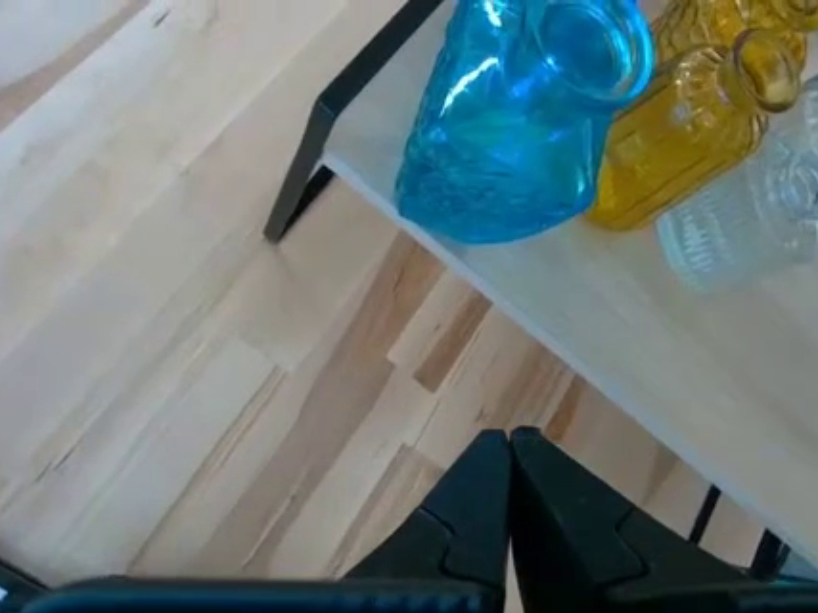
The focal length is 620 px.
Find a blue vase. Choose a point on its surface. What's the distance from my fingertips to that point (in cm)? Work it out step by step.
Where the fingertips would meet: at (513, 459), depth ≈ 11.0 cm
Blue vase: at (543, 64), depth ≈ 19.5 cm
Ahead = object depth - fingertip depth = 19.5 - 11.0 = 8.5 cm
Right of the fingertips ≈ 1.7 cm
Down from the fingertips ≈ -11.0 cm
Straight-line distance = sqrt(ahead^2 + right^2 + down^2) = sqrt(8.5^2 + 1.7^2 + (-11.0)^2) = 14.0 cm
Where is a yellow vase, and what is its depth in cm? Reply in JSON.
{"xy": [688, 133], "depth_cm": 26.5}
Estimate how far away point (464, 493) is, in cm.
7.8
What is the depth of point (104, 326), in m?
0.37
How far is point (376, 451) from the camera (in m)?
0.42
